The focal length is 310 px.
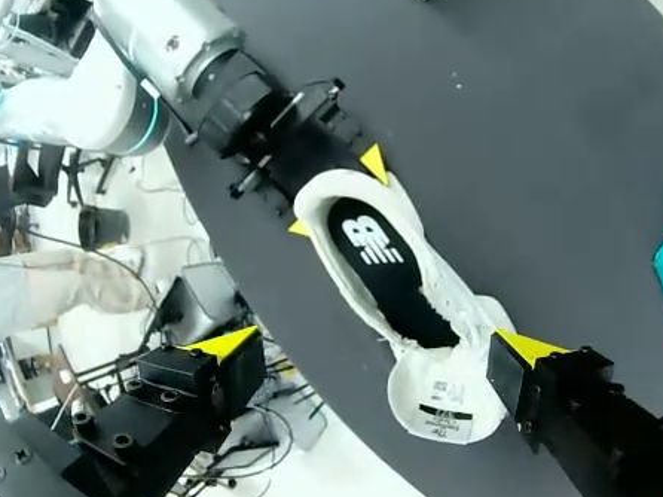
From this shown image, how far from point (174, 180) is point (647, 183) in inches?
67.18

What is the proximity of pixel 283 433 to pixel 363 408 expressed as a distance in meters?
0.732

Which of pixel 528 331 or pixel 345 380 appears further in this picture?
pixel 345 380

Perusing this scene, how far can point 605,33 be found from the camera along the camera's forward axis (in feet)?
0.648

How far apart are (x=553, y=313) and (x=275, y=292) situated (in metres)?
0.312

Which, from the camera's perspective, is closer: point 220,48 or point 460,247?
point 220,48

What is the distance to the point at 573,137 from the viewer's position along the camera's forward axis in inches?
9.35

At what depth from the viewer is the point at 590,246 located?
0.794ft

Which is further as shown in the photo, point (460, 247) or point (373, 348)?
point (373, 348)

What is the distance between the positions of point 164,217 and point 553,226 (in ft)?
5.411

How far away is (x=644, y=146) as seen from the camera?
202mm

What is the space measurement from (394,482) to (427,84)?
156.1 centimetres

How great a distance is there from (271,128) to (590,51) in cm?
36.5

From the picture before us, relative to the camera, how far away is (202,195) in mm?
401

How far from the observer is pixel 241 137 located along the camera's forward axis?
21.2 centimetres

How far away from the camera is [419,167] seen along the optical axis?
29.9cm

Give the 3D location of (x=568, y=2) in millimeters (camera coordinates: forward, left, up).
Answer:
(209, -277, 299)

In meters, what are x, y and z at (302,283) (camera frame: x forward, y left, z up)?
(0.356, 0.033, -0.040)

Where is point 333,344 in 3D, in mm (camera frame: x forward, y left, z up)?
(351, 0, -110)

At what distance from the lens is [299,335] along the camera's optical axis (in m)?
0.366

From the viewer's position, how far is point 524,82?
0.250m
